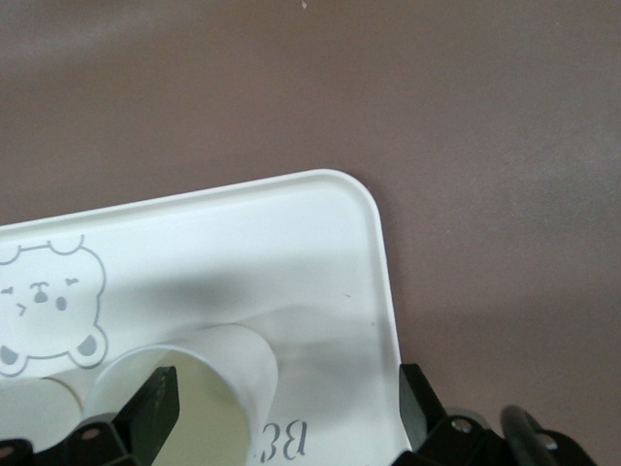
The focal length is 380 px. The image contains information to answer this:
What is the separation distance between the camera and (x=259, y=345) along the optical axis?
0.220m

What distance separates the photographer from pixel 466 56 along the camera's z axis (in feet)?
0.714

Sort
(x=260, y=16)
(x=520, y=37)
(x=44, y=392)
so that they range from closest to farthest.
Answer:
1. (x=520, y=37)
2. (x=260, y=16)
3. (x=44, y=392)

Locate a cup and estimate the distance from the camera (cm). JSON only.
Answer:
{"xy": [238, 373], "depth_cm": 16.8}

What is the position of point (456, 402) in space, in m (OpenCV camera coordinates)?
(0.084, 0.098, 0.217)

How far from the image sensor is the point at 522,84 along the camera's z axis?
8.37 inches

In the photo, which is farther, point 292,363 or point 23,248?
point 23,248

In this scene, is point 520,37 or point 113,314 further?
point 113,314

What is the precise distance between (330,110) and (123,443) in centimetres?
19.5

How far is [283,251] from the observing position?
0.231 meters

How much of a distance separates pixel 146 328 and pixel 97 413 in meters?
0.084

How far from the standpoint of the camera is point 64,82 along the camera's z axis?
0.855ft

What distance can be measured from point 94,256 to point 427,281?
21.8 cm

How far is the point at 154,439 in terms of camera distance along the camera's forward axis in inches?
5.01

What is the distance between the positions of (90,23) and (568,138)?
31.5 cm

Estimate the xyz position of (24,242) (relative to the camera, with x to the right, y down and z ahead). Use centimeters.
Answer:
(-20.3, 0.5, 26.2)

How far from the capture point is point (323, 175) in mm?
220

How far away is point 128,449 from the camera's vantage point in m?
0.110
